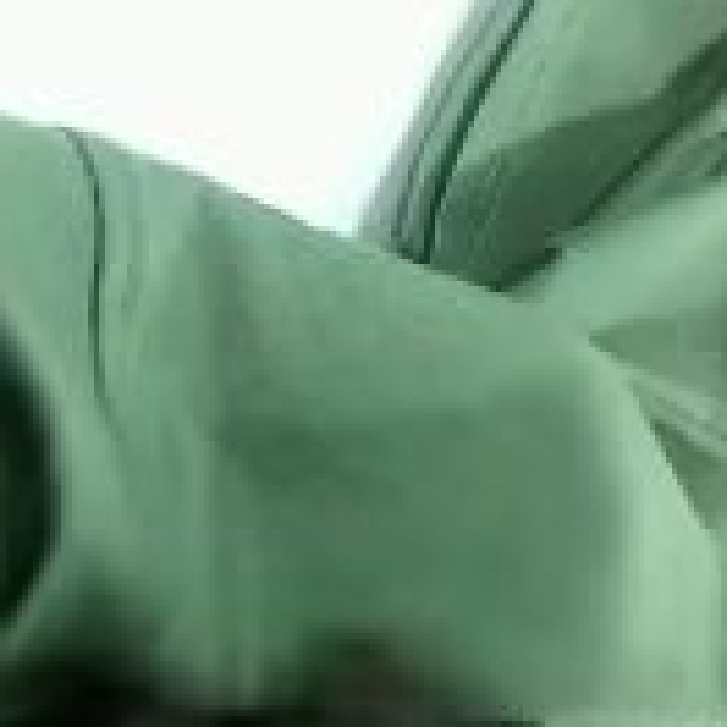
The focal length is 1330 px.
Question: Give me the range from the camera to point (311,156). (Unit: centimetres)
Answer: About 21.8 centimetres.

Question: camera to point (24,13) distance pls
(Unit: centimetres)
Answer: Roughly 17.1 centimetres.

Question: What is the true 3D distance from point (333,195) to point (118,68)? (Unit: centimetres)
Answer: ~5.2 centimetres

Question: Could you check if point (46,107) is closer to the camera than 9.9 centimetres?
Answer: No.

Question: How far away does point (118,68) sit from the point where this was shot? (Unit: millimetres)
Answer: Somewhere near 185 millimetres.

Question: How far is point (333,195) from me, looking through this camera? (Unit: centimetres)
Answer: 22.6 centimetres, roughly.

